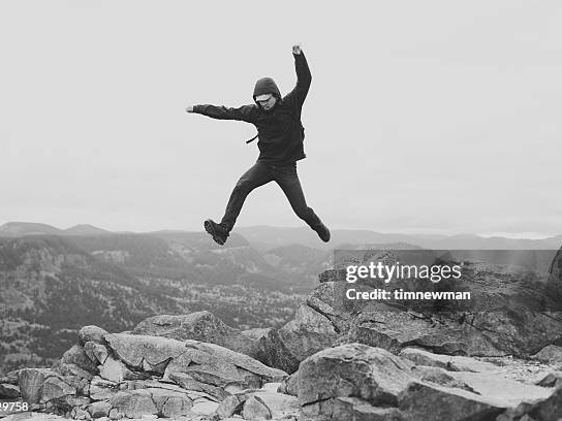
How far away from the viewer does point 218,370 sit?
19777mm

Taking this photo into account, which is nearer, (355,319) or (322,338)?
(355,319)

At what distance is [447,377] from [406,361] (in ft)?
3.95

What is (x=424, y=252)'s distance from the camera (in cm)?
1745

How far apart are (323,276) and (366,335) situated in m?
6.91

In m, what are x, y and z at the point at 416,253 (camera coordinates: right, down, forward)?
(4.92, 1.55, 17.57)

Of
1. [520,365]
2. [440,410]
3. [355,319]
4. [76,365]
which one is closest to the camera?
[440,410]

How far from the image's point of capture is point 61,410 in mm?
18041

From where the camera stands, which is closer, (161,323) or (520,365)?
(520,365)

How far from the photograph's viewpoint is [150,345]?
2081cm

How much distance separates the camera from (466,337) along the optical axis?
14377 mm

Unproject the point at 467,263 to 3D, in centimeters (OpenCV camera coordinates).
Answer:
(627, 179, 1634)

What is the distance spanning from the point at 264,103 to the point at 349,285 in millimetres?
11802

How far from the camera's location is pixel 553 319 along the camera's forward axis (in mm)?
14030

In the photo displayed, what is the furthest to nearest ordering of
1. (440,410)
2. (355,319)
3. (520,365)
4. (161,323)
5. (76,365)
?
(161,323), (76,365), (355,319), (520,365), (440,410)

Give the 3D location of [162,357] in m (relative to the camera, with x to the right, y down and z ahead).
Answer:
(-4.95, 6.16, 20.21)

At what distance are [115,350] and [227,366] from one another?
5086mm

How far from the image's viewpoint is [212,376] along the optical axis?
767 inches

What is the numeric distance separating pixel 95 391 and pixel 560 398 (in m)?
16.8

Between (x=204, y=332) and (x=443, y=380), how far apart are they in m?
16.8

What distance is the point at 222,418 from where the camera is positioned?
13043mm

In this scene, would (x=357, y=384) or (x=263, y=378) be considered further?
(x=263, y=378)

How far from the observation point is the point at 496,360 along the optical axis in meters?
13.0
